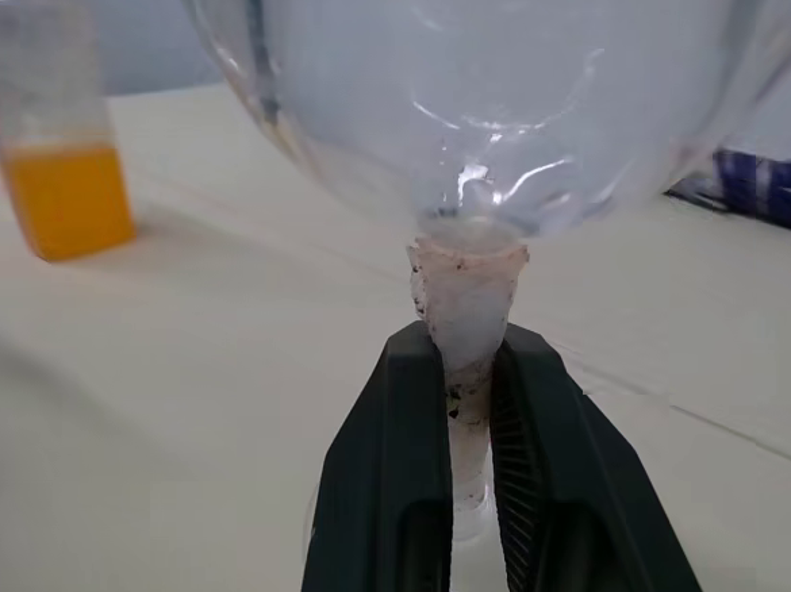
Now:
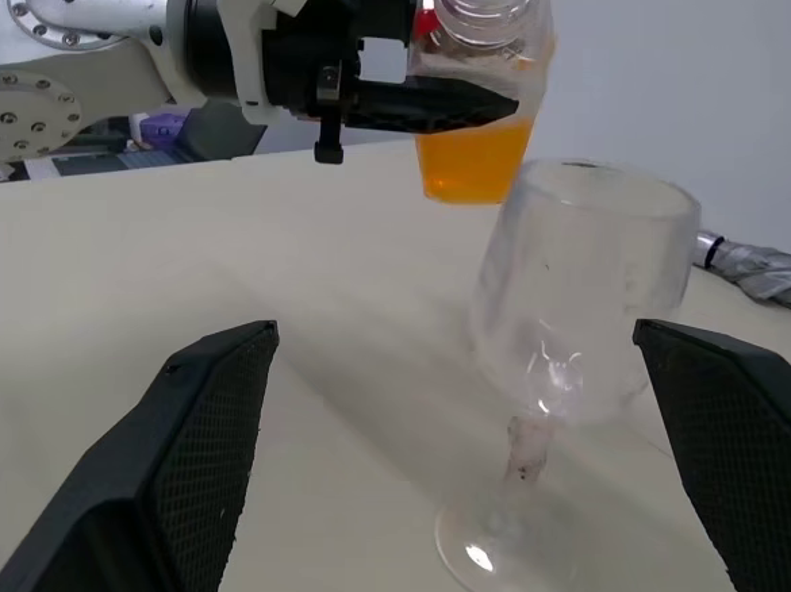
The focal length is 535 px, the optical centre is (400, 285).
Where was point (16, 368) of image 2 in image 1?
out of view
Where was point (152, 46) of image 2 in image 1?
out of view
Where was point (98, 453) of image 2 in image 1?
on the gripper
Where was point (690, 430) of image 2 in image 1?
on the gripper
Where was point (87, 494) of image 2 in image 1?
on the gripper
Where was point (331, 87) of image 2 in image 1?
out of view
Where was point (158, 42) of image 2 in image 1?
out of view
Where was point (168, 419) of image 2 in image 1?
on the gripper
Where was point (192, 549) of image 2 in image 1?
on the gripper
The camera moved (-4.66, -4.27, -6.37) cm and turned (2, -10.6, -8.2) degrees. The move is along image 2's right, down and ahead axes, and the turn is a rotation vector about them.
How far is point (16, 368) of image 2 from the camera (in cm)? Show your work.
In image 1: out of view, so can't triangulate
Estimated depth ≈ 32.0 cm
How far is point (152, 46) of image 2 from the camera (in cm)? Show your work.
In image 1: out of view, so can't triangulate
Estimated depth ≈ 20.6 cm
